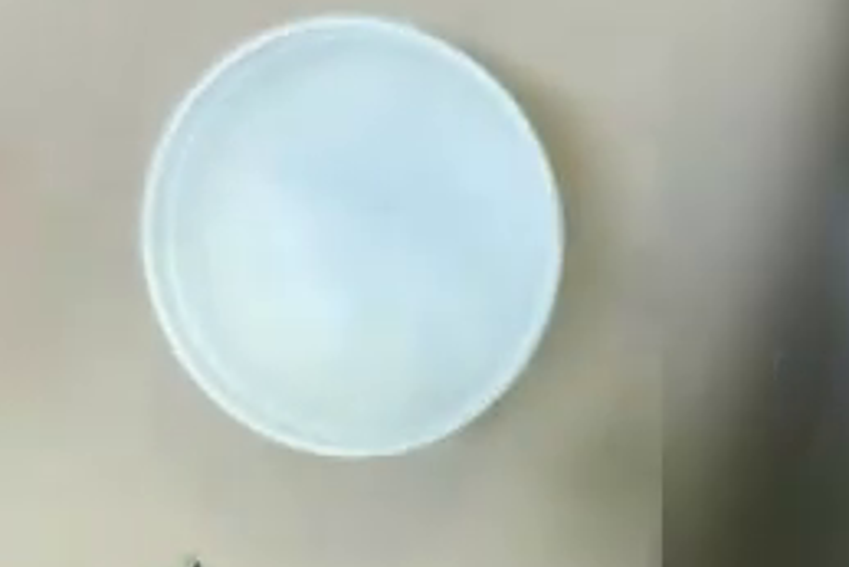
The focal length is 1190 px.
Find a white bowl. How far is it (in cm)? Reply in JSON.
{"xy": [355, 204], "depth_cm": 34.5}
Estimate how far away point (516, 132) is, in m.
0.310
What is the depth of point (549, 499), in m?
0.343
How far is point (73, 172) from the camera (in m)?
0.367
